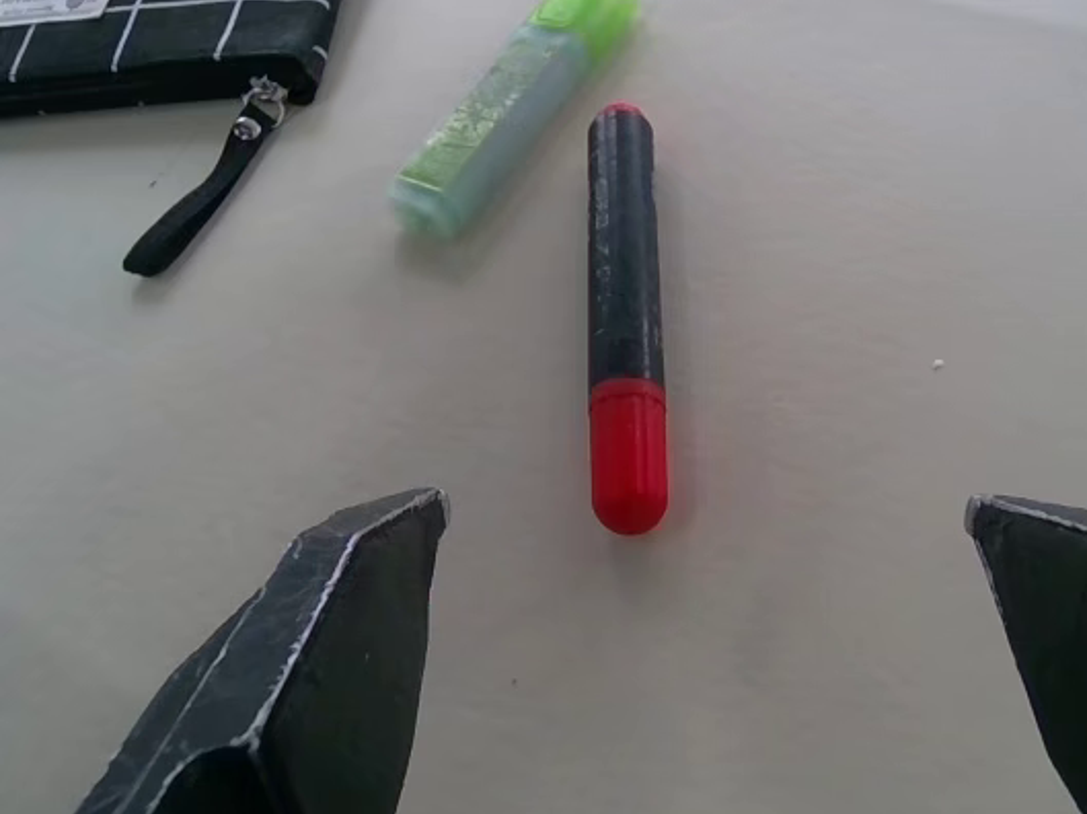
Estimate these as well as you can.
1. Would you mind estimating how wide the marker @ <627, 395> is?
0.017 meters
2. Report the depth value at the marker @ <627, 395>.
0.182 meters
